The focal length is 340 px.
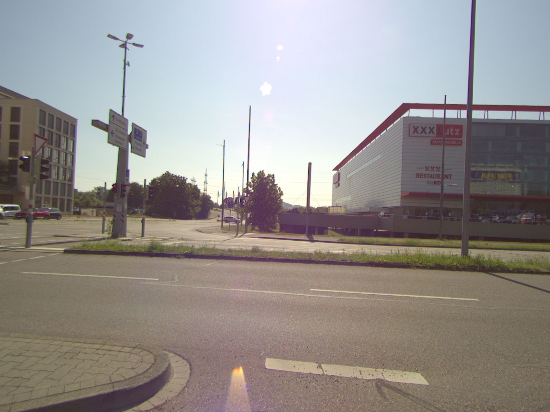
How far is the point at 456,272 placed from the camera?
9249 millimetres

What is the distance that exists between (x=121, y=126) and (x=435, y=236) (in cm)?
2461

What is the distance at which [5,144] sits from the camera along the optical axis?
221ft

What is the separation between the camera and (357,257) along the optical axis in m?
10.3

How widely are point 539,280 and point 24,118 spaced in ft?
279

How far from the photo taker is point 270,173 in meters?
45.6

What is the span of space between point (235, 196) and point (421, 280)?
2273 cm

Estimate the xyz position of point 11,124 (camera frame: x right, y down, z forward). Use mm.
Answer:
(-54709, -16287, 68094)

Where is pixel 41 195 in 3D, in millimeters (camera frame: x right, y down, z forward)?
(-50100, -2204, 70272)

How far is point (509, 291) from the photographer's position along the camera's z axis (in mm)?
7180

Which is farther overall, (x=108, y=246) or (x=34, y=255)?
(x=108, y=246)

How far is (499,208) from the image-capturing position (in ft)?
256

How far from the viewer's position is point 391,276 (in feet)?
27.2

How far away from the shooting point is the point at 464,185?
10.9 meters

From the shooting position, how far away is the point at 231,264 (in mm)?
9094

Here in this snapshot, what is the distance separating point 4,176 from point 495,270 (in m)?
84.8

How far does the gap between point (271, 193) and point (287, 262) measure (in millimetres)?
36909

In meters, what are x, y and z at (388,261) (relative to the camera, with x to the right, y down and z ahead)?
(3.31, 1.56, 10.09)

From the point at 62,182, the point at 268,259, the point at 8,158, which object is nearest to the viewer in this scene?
the point at 268,259

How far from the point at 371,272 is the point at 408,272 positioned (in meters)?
1.02

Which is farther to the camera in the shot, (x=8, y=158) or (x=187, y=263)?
(x=8, y=158)

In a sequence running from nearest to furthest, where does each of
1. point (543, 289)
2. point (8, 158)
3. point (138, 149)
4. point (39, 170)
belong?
point (543, 289) < point (39, 170) < point (138, 149) < point (8, 158)
